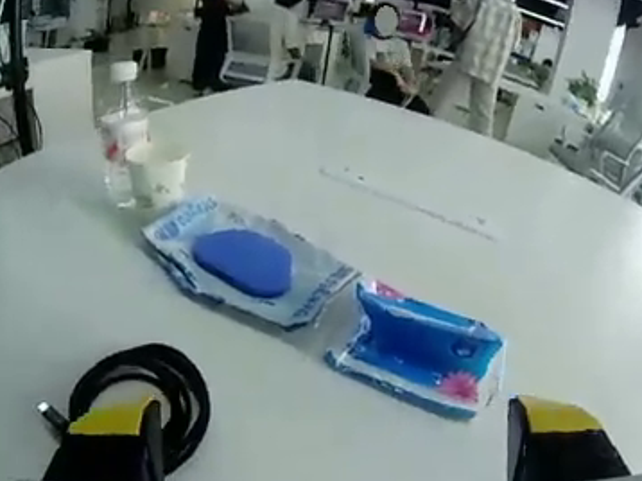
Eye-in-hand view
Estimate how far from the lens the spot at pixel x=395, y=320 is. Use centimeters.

29.2 cm or so.

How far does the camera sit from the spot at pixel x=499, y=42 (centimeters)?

Approximately 216.2 cm.

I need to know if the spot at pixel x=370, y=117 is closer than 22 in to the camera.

no

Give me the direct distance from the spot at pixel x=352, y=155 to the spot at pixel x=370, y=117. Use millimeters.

Around 298 mm.

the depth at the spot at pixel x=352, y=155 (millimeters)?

The camera is 672 mm from the spot at pixel x=352, y=155.

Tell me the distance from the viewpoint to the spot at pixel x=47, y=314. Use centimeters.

The camera is 27.4 cm from the spot at pixel x=47, y=314.

